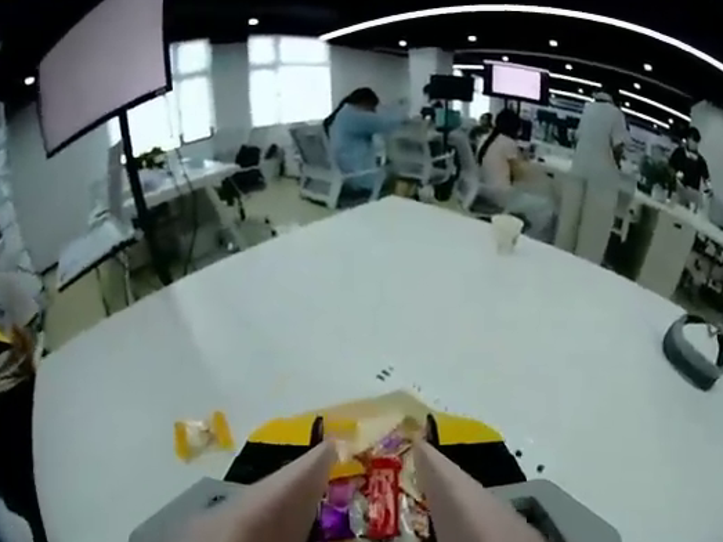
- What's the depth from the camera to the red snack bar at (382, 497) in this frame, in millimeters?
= 197
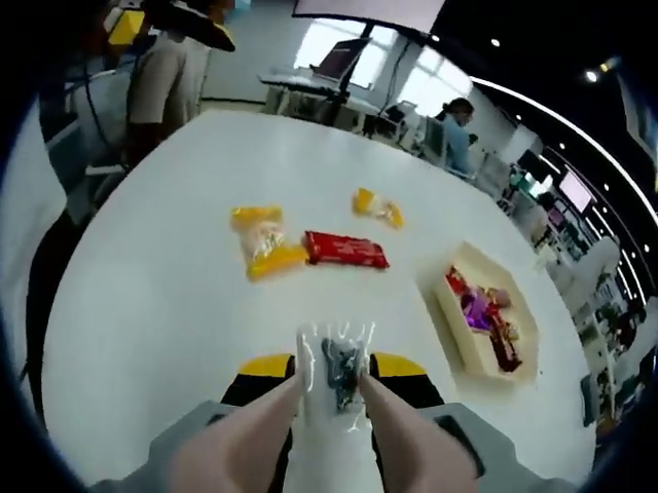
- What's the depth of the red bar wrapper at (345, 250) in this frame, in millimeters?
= 203
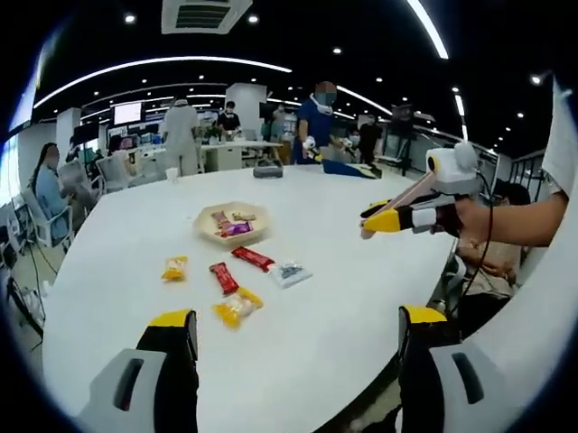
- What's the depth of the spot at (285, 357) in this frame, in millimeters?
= 214
